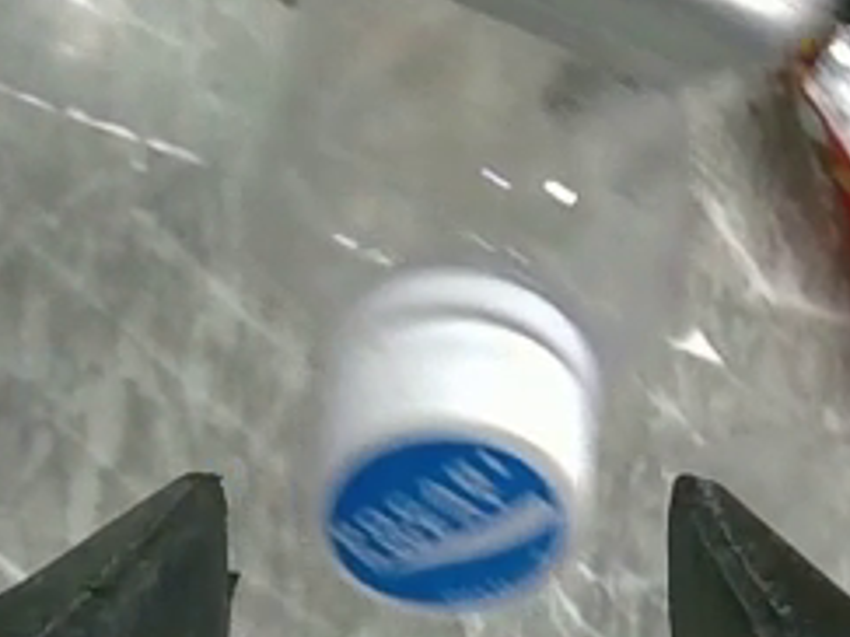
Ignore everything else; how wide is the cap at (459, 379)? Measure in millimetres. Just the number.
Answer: 27
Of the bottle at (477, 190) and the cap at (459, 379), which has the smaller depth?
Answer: cap
